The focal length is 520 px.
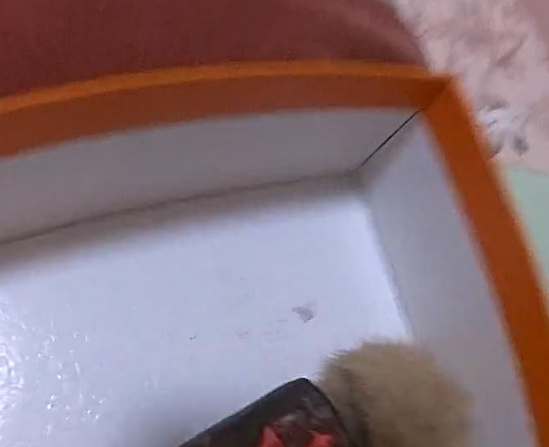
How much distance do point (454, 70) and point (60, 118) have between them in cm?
42.6

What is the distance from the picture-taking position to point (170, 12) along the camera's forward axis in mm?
180

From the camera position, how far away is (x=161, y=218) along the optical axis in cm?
16.9

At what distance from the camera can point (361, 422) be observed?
0.442 ft

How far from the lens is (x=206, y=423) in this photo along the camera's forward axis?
5.80 inches

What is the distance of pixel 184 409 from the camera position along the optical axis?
0.147 metres

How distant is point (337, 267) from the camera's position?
182mm

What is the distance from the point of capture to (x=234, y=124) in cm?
14.2

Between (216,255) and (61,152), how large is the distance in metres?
0.064

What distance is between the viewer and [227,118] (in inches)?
5.45

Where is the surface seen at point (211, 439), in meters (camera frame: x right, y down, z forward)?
(-0.016, 0.054, 0.123)

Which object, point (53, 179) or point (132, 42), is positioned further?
point (132, 42)

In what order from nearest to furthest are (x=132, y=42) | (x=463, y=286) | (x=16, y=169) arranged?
(x=16, y=169) < (x=463, y=286) < (x=132, y=42)

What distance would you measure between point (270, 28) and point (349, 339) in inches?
4.80

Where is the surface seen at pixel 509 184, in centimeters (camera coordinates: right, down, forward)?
(11.2, -2.3, 23.3)

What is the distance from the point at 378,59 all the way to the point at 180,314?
146 mm

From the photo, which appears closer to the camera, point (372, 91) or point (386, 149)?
point (372, 91)

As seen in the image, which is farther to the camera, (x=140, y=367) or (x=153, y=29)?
(x=153, y=29)

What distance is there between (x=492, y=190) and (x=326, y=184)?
7.0cm

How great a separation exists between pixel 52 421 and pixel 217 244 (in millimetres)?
77

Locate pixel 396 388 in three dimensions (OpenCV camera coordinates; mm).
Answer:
(35, 46, 140)

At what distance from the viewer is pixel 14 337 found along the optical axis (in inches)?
5.49

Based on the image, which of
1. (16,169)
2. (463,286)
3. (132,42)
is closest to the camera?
(16,169)
